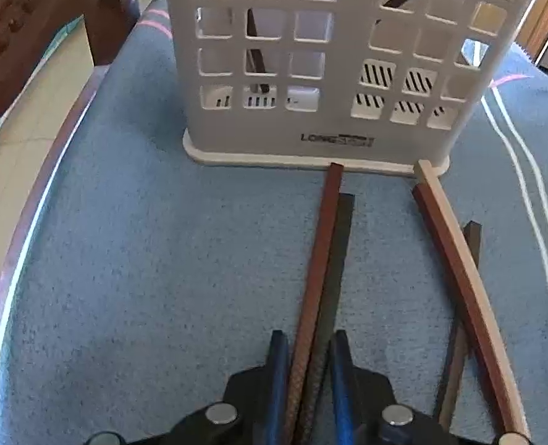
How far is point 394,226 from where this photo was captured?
219 mm

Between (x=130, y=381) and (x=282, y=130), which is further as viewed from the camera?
(x=282, y=130)

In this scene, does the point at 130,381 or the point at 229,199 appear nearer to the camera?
the point at 130,381

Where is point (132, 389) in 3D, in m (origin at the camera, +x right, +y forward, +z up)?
(-0.067, 0.156, -0.076)

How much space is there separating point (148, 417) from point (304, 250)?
0.119 metres

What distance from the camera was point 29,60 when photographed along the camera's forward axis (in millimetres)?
164

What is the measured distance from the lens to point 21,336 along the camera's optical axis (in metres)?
0.139

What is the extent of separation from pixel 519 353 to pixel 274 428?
0.169 metres

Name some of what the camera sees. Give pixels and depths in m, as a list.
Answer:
- reddish-brown chopstick (453, 278): 0.193 m
- darker chopstick (471, 320): 0.177 m
- white utensil holder (324, 6): 0.158 m
- blue towel (126, 284): 0.179 m

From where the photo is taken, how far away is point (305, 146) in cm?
23.5

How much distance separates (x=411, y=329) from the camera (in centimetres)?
18.3

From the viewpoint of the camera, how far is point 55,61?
4.437 ft

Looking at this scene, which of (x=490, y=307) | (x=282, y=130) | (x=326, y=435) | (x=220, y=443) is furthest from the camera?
(x=282, y=130)

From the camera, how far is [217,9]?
6.64 inches

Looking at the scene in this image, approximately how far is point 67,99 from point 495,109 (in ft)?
4.548

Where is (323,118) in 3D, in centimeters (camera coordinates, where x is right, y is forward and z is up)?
(2.8, 21.7, 6.2)

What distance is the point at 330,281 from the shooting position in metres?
0.196

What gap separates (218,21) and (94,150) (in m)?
0.100
